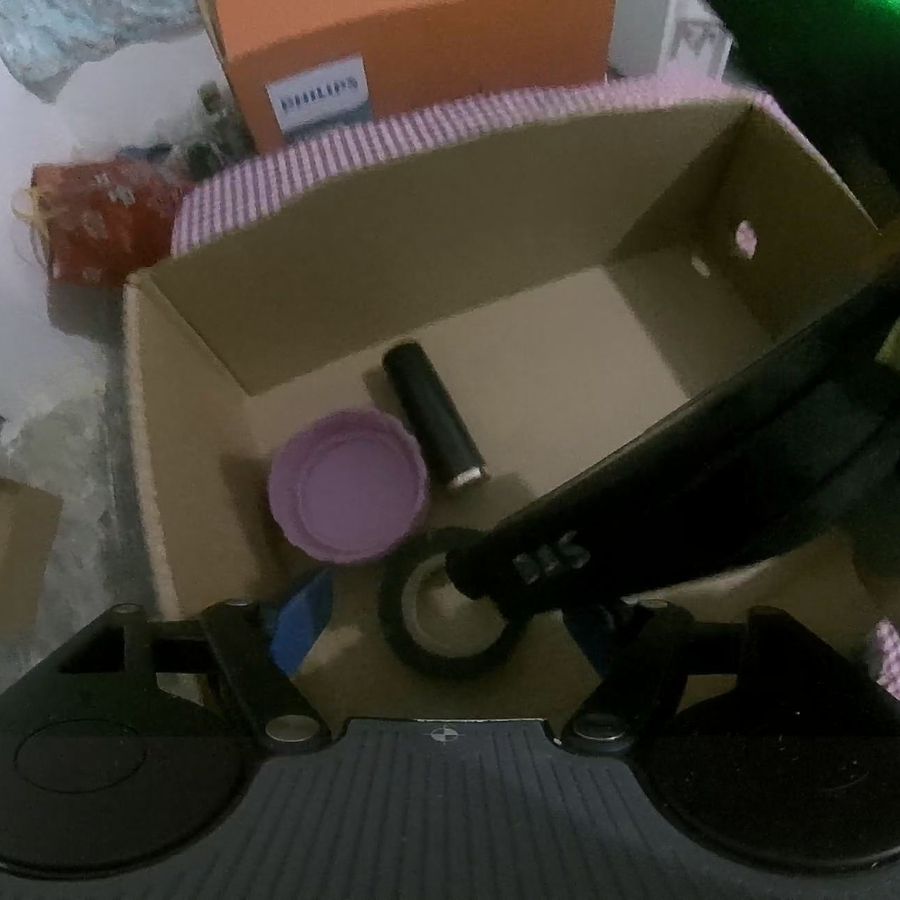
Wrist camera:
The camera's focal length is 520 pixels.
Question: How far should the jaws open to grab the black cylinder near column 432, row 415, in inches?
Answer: Close to 1 in.

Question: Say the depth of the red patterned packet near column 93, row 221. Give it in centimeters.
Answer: About 60 cm from the camera.

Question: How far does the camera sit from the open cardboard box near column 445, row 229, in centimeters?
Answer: I'd estimate 21 cm.

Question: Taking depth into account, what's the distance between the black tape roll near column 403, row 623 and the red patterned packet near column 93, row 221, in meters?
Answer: Best guess: 0.78 m.

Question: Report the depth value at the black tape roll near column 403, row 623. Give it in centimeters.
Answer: Maybe 20 cm.

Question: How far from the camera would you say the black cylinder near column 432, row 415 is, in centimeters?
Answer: The black cylinder near column 432, row 415 sits about 23 cm away.

